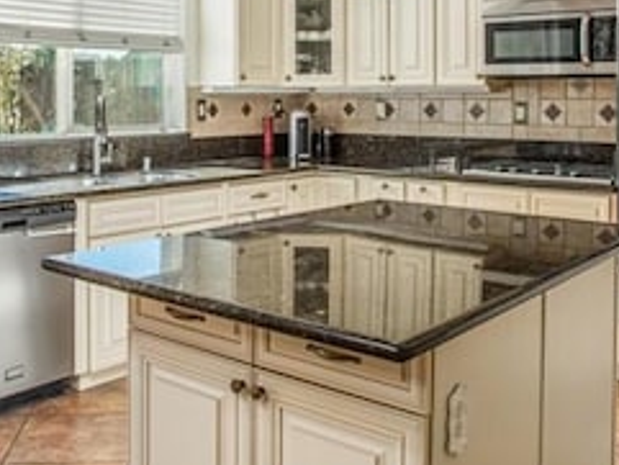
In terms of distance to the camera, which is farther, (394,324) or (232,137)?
(232,137)

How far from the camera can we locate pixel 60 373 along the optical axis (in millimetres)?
3541

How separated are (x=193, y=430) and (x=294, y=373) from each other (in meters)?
0.38

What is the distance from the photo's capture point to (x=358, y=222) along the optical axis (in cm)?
260

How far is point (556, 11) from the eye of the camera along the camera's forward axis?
12.8 feet

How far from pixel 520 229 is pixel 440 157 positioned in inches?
92.4

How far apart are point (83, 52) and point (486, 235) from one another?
263cm

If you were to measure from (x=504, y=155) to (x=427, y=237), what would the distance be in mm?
2357

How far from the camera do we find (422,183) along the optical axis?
4228 mm

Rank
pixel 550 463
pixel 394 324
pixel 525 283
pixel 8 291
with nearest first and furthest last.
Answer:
pixel 394 324 < pixel 525 283 < pixel 550 463 < pixel 8 291

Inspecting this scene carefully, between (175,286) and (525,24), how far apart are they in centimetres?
284

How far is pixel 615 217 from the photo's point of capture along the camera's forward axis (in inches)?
147

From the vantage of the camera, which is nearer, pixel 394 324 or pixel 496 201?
pixel 394 324

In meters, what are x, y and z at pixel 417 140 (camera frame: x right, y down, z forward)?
(0.66, -0.58, 4.95)

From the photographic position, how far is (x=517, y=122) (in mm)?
4519

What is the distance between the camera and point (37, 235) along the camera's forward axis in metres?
3.32

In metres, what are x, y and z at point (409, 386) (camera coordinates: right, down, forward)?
(0.19, 0.29, 1.64)

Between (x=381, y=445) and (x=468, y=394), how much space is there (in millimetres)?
212

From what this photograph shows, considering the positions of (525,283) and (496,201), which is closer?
(525,283)

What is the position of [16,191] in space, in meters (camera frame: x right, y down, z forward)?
(-1.25, -0.18, 3.42)

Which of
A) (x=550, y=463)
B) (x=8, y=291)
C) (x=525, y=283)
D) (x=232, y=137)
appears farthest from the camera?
(x=232, y=137)

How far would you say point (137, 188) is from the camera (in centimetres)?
365

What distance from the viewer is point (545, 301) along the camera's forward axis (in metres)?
2.09
